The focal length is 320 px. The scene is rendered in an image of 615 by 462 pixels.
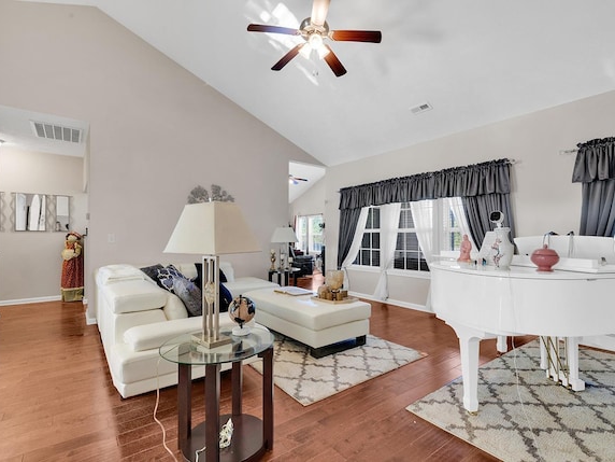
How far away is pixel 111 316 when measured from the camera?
2786 mm

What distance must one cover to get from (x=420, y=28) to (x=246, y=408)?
388cm

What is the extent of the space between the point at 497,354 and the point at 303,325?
6.66 ft

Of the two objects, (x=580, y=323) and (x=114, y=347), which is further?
(x=114, y=347)

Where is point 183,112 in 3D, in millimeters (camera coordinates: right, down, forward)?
(-2006, -1916, 5267)

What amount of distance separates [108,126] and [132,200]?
108 centimetres

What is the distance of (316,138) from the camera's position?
6.06 metres

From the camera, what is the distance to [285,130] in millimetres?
6140

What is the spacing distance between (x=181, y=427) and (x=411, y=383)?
1792 mm

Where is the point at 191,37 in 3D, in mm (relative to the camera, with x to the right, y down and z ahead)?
(-1603, -2693, 4521)

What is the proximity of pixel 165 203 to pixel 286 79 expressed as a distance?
264 centimetres

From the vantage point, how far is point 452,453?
182 cm

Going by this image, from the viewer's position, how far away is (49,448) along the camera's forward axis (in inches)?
73.7

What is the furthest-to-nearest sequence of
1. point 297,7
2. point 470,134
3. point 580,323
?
point 470,134, point 297,7, point 580,323

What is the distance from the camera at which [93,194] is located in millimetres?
4490

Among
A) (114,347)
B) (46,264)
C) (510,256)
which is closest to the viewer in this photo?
(510,256)

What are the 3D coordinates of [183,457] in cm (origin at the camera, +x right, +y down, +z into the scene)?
(-67, 122, 175)

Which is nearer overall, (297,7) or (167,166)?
(297,7)

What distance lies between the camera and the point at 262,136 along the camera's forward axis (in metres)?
6.10

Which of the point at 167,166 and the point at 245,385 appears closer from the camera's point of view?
the point at 245,385

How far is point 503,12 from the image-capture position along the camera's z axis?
9.68ft

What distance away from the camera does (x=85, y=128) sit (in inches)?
184

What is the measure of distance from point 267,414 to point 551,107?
176 inches
